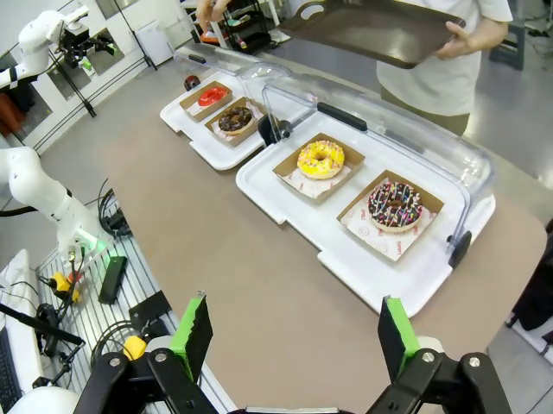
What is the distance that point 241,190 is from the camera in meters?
0.635

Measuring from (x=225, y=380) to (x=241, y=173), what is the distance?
0.411 m

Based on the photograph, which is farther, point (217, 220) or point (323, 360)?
point (217, 220)

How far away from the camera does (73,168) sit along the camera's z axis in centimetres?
276.2

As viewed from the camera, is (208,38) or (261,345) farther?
(208,38)

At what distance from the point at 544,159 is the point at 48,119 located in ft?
16.766

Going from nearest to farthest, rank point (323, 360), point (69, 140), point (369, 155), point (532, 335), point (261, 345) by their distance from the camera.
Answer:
point (323, 360) < point (261, 345) < point (369, 155) < point (532, 335) < point (69, 140)

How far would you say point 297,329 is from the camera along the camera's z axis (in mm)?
466

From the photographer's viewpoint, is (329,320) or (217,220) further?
(217,220)

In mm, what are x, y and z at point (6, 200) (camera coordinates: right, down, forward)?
(-3540, -171, 2990)

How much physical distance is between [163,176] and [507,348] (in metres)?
1.457

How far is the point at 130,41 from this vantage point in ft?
11.036

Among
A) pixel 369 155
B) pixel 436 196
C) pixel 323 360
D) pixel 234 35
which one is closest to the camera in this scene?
pixel 323 360

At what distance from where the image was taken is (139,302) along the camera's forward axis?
0.752 meters

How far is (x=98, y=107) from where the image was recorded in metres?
3.519

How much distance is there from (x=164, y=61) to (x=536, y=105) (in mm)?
4175

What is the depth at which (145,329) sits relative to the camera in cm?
67.1

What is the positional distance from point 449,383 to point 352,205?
463 mm

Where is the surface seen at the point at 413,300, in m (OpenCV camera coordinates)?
(0.199, 0.128, 0.417)

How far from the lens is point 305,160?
2.022ft

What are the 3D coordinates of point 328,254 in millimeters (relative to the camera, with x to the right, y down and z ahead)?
(83, 67, 496)

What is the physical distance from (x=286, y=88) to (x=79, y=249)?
800 millimetres

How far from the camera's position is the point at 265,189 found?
637mm
